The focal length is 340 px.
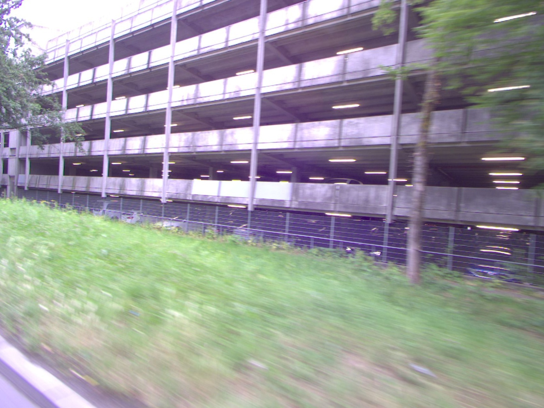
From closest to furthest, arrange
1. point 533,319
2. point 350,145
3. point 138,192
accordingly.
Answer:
1. point 533,319
2. point 350,145
3. point 138,192

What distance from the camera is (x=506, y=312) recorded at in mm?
7164

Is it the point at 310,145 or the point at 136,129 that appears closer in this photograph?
the point at 310,145

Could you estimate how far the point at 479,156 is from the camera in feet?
48.1

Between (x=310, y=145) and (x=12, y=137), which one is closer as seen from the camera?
(x=310, y=145)

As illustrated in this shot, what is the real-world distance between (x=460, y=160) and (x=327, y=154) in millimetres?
6618

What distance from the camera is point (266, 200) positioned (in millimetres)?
17544

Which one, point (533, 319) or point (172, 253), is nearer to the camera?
point (172, 253)

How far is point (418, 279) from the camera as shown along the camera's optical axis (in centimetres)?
930

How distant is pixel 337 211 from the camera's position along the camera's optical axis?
50.0ft

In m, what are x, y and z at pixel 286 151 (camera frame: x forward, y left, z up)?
(17.13, -0.77, 2.59)

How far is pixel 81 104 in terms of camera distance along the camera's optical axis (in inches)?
1426

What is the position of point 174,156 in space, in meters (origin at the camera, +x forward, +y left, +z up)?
(22.94, 6.45, 3.00)

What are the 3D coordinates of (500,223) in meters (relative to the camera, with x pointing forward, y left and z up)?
(11.41, -8.13, -0.68)

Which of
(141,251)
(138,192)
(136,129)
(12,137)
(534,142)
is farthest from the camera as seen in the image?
(12,137)

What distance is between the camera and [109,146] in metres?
26.9

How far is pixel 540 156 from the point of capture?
455 cm

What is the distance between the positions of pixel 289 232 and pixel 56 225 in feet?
34.8

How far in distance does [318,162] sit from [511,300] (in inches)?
549

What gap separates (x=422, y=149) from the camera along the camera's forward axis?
958 cm

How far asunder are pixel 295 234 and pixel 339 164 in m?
6.32

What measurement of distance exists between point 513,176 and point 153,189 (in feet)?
76.7

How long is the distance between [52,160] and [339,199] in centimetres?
3140
